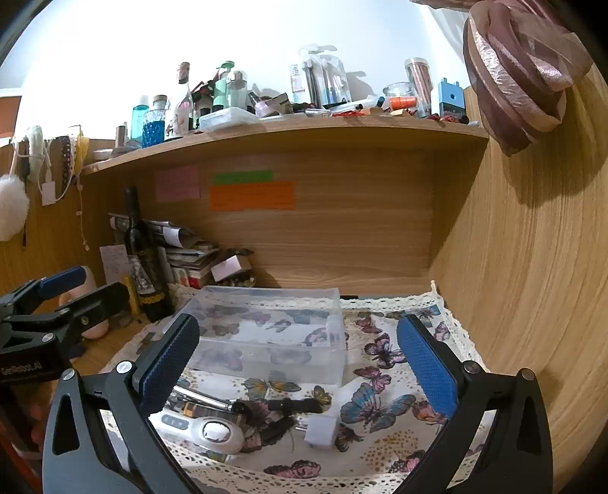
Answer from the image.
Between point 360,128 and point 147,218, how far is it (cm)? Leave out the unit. 60.2
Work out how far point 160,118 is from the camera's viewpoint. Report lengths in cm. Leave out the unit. 32.1
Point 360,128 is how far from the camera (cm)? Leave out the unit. 26.2
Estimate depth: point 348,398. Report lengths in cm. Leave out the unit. 25.9
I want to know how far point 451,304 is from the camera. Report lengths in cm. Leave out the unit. 36.8
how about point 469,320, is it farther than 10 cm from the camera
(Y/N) Y.
